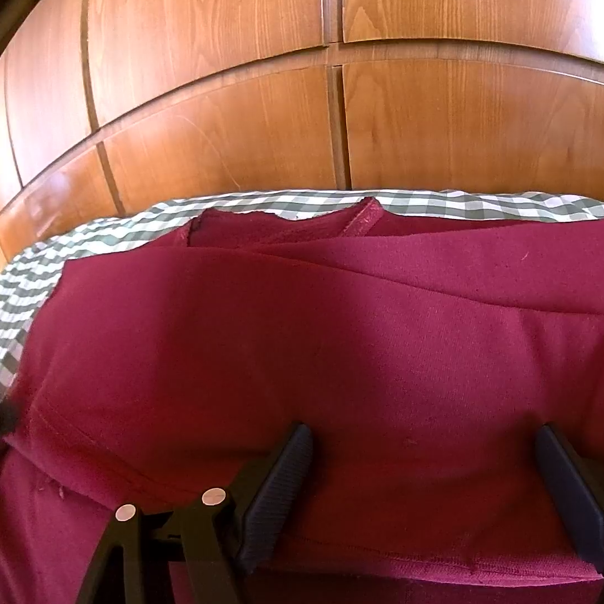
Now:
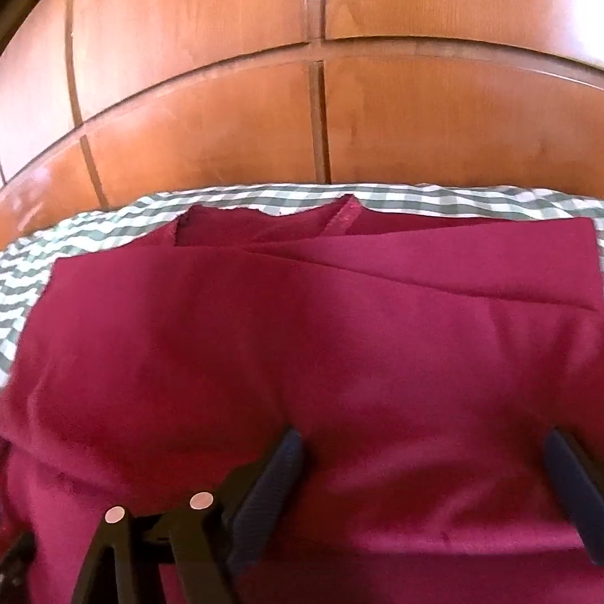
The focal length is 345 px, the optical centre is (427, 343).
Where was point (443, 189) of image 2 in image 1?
[468, 195]
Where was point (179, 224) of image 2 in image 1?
[191, 228]
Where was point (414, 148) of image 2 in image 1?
[436, 154]
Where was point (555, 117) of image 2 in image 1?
[580, 121]
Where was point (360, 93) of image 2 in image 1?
[379, 97]
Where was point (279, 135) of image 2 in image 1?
[298, 142]
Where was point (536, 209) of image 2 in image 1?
[565, 214]
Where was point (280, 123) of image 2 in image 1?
[299, 128]
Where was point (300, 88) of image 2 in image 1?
[318, 92]
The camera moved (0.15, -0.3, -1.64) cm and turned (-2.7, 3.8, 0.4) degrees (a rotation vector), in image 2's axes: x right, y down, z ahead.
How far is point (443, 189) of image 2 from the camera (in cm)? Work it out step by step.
Same point in image 1: (468, 195)
Lens distortion: too large to triangulate
Depth by eye ≈ 28.1 cm
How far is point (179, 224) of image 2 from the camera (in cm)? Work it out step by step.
Same point in image 1: (191, 228)
Lens distortion: too large to triangulate
Depth by eye ≈ 20.2 cm
